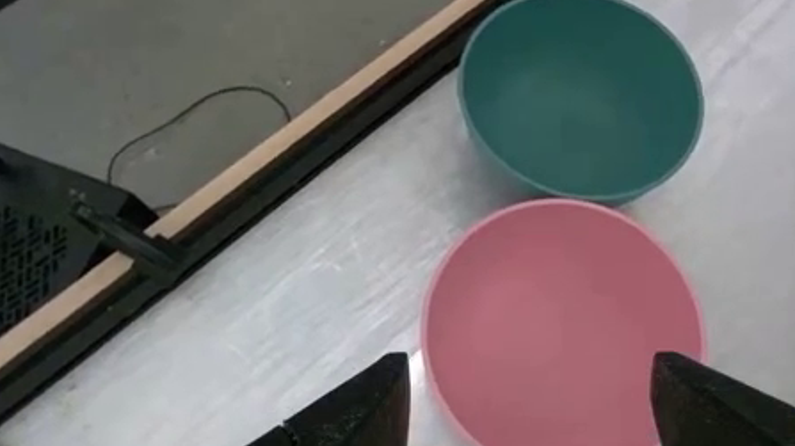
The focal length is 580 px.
In the photo, does the teal bowl at (x=584, y=93) sit to the right or to the left of the fingertips?

Right.

Work out the camera-relative left/right, up/down and forward/back move that takes the pink bowl at (x=561, y=336) to the spot where the teal bowl at (x=584, y=93) is. [millimetres]

Right 23 mm, up 168 mm, forward 45 mm.

